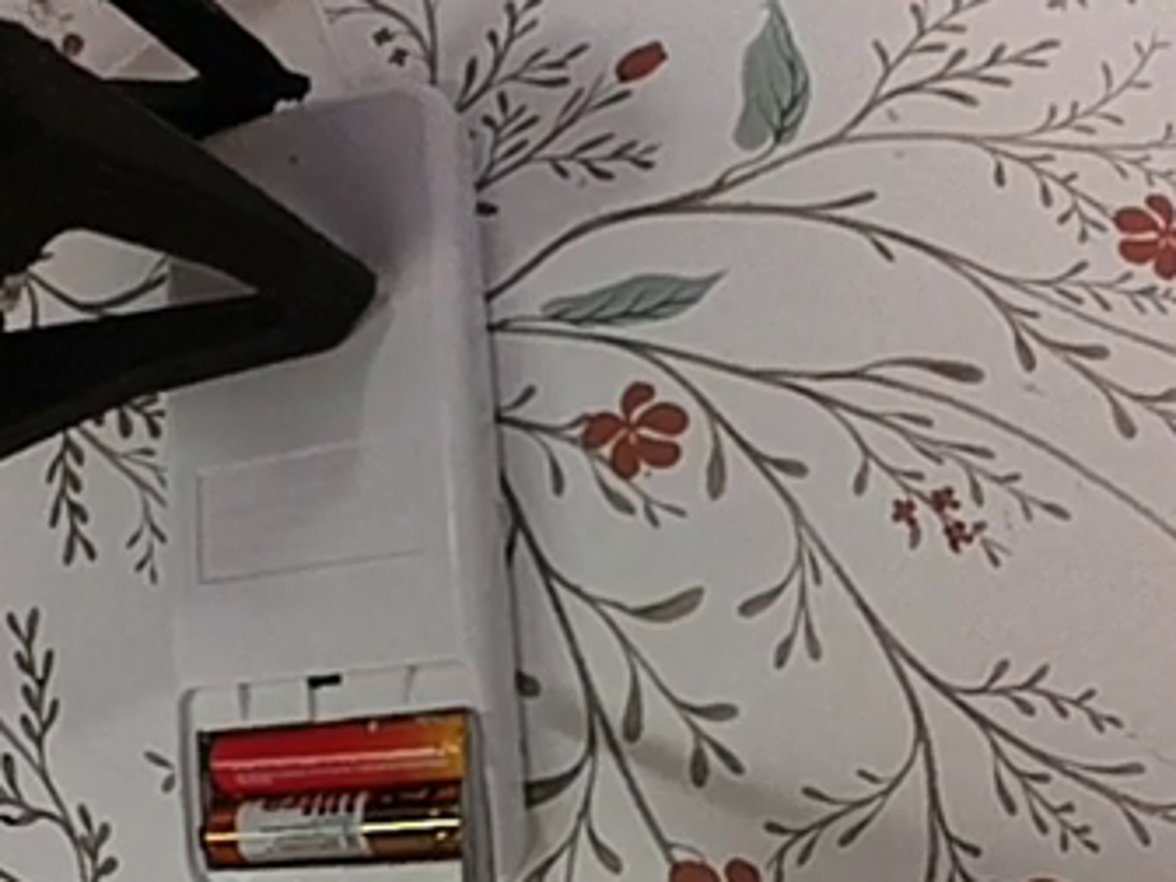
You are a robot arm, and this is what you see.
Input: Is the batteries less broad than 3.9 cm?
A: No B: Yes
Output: B
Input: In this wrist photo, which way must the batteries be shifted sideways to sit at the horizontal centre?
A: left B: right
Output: B
